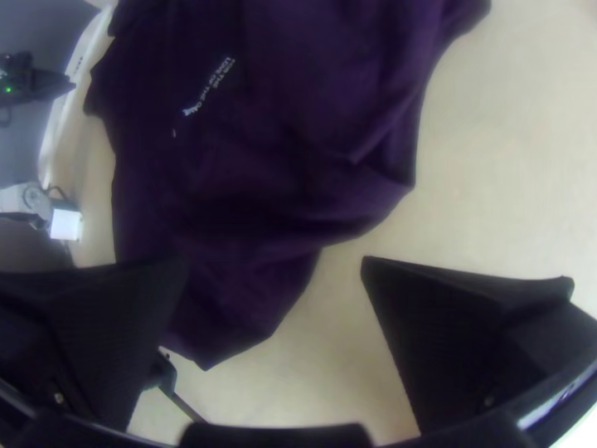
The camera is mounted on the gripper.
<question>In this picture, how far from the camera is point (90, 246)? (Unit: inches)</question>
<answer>About 14.9 in from the camera.</answer>
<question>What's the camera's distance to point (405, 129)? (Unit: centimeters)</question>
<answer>Approximately 16.5 cm.</answer>
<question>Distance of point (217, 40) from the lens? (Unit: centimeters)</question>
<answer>24.6 cm from the camera.</answer>
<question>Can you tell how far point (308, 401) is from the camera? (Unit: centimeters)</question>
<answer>The camera is 20.2 cm from point (308, 401).</answer>
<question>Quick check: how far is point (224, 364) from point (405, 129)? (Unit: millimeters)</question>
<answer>247 mm</answer>
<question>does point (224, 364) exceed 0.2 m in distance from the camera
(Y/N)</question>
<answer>Y</answer>
